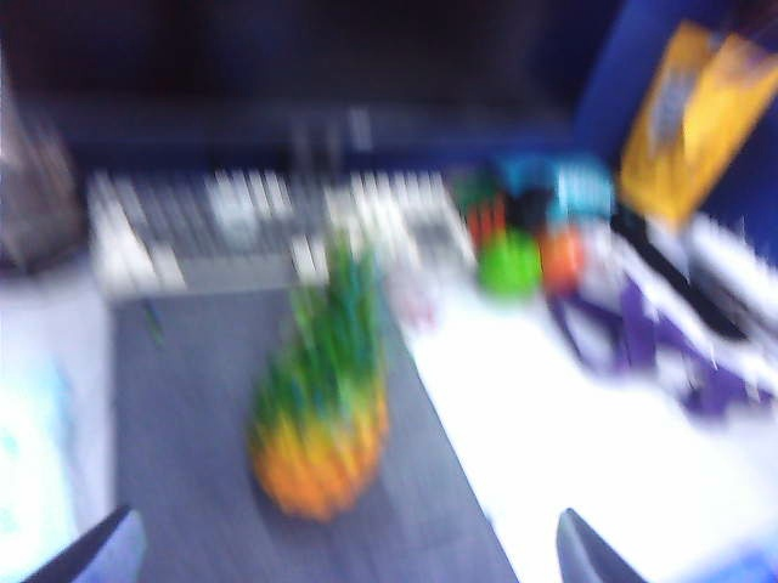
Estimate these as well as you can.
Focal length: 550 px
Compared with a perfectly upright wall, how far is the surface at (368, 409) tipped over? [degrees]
25°.

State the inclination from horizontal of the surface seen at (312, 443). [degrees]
72°.

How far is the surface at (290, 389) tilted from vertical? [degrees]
32°.

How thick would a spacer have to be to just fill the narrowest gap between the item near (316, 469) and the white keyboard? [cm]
19.3 centimetres.

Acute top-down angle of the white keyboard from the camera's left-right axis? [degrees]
22°.

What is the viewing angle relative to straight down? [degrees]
50°.

